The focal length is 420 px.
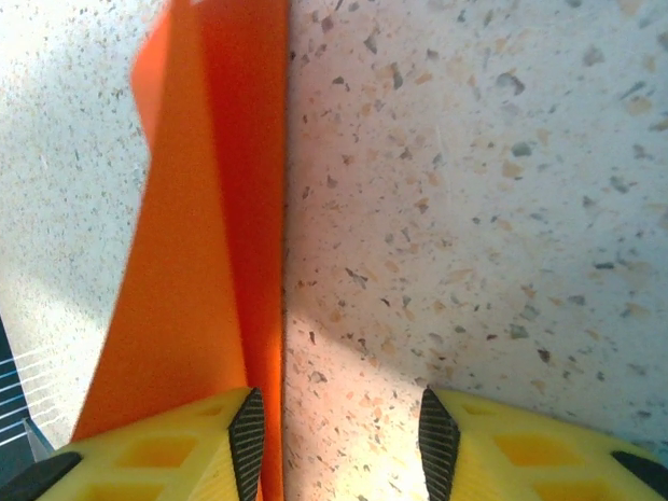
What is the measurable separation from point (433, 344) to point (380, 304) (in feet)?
0.048

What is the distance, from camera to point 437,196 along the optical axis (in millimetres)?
80

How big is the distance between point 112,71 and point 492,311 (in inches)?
6.28

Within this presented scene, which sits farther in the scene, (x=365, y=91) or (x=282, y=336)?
(x=282, y=336)

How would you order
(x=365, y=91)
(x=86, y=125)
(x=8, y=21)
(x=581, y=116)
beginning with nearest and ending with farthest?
(x=581, y=116), (x=365, y=91), (x=86, y=125), (x=8, y=21)

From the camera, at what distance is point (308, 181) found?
0.102m

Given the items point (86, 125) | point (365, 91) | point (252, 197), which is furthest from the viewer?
point (86, 125)

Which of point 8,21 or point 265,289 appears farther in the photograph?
point 8,21

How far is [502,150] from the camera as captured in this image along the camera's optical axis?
7.0 cm

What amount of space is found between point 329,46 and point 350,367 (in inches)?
2.96

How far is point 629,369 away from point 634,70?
4.4 centimetres

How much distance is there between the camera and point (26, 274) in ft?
1.154

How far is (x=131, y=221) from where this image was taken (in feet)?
0.583

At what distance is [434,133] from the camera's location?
0.077 metres

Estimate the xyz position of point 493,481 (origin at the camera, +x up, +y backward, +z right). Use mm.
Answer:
(-31, -56, 21)

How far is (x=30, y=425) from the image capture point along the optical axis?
56.9 cm

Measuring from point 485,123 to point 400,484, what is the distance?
8.8 centimetres

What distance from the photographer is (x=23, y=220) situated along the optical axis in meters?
0.313

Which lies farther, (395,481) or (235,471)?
(395,481)

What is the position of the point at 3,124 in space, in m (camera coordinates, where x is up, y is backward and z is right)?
(0.086, -0.285, -0.224)

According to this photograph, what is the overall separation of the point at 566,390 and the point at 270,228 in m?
0.073

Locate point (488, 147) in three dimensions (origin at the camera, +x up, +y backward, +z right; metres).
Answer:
(0.018, -0.071, 0.026)

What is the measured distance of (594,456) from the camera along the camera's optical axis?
6.1cm
